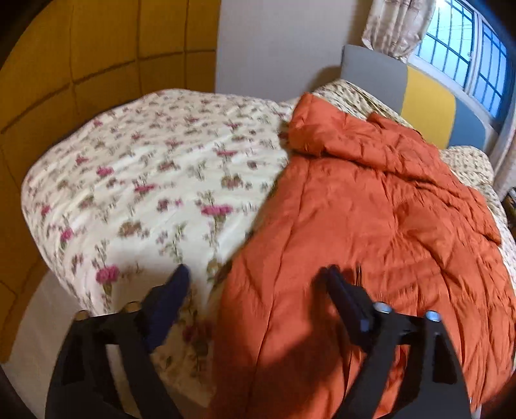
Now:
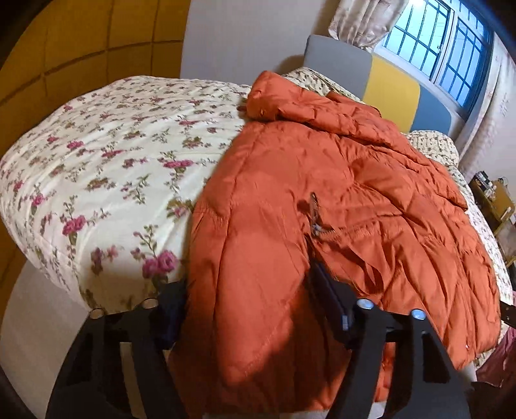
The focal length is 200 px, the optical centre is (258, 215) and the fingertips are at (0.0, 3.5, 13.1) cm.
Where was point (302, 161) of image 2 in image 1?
[349, 215]
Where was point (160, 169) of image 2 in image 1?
[197, 217]
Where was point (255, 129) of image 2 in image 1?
[300, 171]
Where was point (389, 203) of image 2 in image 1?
[429, 258]
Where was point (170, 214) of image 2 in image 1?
[210, 278]
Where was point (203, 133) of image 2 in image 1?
[243, 169]
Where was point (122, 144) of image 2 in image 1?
[155, 177]
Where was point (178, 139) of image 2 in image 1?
[216, 175]
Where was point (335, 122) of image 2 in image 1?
[382, 159]
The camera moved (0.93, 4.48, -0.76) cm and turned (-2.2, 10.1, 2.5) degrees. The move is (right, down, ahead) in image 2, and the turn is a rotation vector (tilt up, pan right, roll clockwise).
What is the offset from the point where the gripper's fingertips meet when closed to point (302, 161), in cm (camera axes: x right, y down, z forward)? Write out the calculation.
Same point in image 1: (349, 215)
Lens distortion: small
Without the rotation = (349, 215) rotated by (2.2, -10.1, -2.5) degrees = (309, 205)
Parallax in y = 205 - 161 = 44 px
Pixels from centre = 205 - 215 = -10 px
Depth = (focal length * move down - pixels from centre * move ahead) / parallax = (200 * 4.48 - (-10) * (-0.76)) / 44 = (896 - 7.6) / 44 = 888.4 / 44 = 20.2 cm
Right of the camera: about 4.7 cm
Down from the camera: about -5.7 cm
Offset = (right, down, depth) - fingertips = (4.7, -5.7, 20.2) - (0.0, 3.5, 13.1) = (4.7, -9.2, 7.1) cm
Would the fingertips close on that exact spot? no
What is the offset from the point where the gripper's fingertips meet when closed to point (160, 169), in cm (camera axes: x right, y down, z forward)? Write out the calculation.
Same point in image 1: (197, 217)
Lens distortion: too large to triangulate
Estimated depth: about 18.1 cm
Right of the camera: about -10.0 cm
Down from the camera: about -4.7 cm
Offset = (right, down, depth) - fingertips = (-10.0, -4.7, 18.1) - (0.0, 3.5, 13.1) = (-10.0, -8.2, 5.0) cm
Would the fingertips close on that exact spot? no
